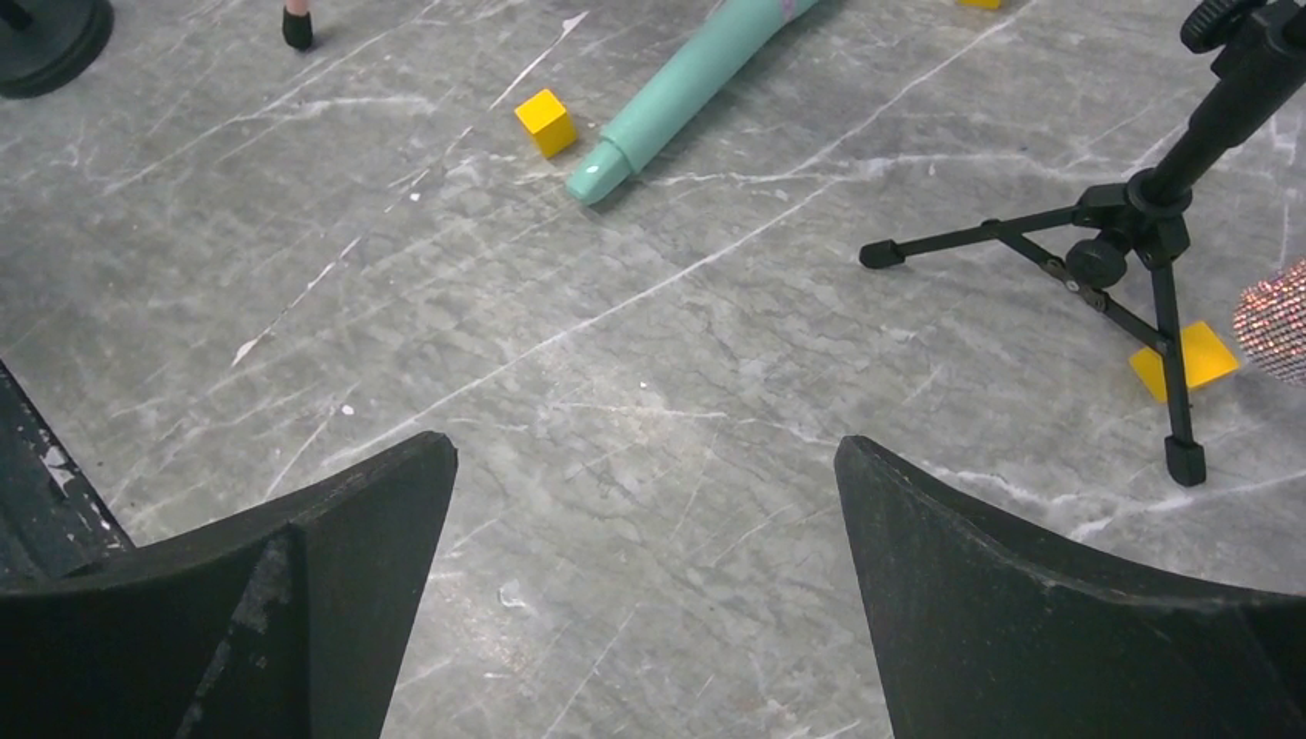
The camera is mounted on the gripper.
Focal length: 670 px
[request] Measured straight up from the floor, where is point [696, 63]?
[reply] 1.2 in
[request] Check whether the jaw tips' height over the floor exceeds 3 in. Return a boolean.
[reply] true
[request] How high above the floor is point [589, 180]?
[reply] 0.9 in
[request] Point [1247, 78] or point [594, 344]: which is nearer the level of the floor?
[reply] point [594, 344]
